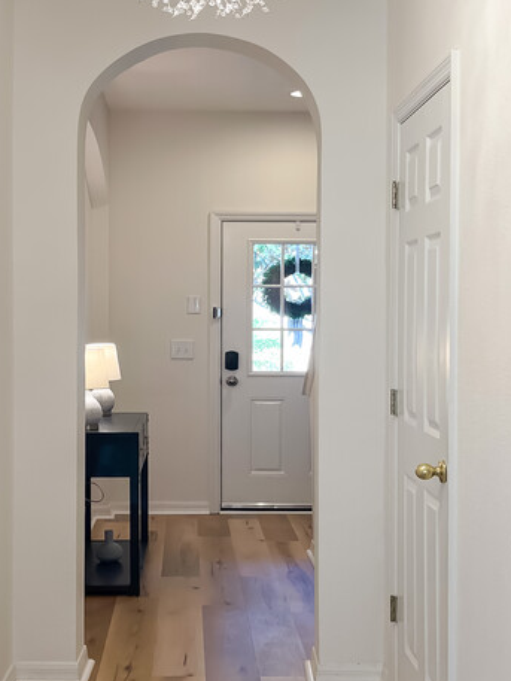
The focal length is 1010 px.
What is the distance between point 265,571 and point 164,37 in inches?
115

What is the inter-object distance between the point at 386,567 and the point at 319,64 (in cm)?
181

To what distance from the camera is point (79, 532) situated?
3.66 metres

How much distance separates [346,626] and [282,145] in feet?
13.9

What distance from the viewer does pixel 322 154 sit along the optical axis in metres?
3.69

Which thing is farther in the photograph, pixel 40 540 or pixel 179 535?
pixel 179 535

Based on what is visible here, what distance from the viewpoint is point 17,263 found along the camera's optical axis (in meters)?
3.60

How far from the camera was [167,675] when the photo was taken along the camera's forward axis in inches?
146

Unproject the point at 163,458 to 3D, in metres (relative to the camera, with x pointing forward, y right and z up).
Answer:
(7.04, -0.65, -0.83)

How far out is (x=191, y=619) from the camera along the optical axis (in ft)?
14.6

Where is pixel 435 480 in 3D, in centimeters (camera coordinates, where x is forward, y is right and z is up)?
(293, 52, -41)

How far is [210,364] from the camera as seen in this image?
7.09 metres

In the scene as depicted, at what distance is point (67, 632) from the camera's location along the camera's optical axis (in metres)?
3.59

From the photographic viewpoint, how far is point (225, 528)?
6545 millimetres

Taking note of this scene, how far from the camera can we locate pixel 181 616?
448 cm

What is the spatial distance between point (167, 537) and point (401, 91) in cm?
363

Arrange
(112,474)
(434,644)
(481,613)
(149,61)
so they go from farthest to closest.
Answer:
(149,61), (112,474), (434,644), (481,613)

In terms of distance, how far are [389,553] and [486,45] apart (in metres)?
1.83

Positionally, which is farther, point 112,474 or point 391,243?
point 112,474

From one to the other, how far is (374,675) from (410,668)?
46 cm

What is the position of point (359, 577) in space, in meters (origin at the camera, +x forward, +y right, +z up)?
(3.64, 0.38, -0.86)

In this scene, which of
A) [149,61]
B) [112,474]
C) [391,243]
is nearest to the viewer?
[391,243]
